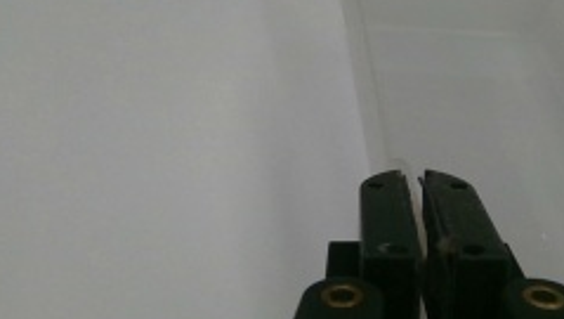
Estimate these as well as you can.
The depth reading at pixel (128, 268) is 167mm.
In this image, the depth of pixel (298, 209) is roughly 176mm.
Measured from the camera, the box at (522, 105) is 147mm away.
